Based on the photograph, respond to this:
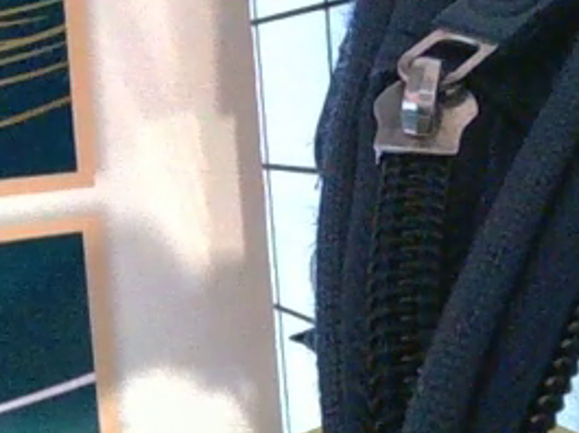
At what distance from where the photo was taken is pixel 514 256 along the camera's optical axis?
0.214ft

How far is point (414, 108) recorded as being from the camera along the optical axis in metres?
0.081

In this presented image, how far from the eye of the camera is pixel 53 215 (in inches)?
24.87

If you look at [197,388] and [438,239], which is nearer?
[438,239]

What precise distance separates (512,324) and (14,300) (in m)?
0.602

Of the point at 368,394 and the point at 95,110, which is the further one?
the point at 95,110

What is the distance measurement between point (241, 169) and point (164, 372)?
0.164 metres

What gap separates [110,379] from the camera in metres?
0.663

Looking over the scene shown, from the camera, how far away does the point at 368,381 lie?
0.072 meters

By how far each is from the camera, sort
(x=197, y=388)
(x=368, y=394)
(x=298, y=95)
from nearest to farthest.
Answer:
(x=368, y=394)
(x=298, y=95)
(x=197, y=388)

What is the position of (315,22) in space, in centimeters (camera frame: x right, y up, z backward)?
(1.6, 11.8, -51.9)

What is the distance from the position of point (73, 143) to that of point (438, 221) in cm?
57.9

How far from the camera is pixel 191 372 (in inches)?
27.06

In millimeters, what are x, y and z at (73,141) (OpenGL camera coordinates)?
(-151, 54, -630)

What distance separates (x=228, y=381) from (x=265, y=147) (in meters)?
0.202

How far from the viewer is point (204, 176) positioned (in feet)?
2.191

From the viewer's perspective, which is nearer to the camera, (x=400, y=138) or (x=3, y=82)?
(x=400, y=138)

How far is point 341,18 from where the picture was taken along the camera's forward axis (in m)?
0.491

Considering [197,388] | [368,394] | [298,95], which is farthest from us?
[197,388]

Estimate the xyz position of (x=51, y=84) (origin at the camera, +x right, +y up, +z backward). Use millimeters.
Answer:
(-164, 93, -619)

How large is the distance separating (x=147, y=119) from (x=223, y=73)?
0.220 feet

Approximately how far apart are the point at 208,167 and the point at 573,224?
1.999 feet

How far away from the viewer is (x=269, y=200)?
60.9cm
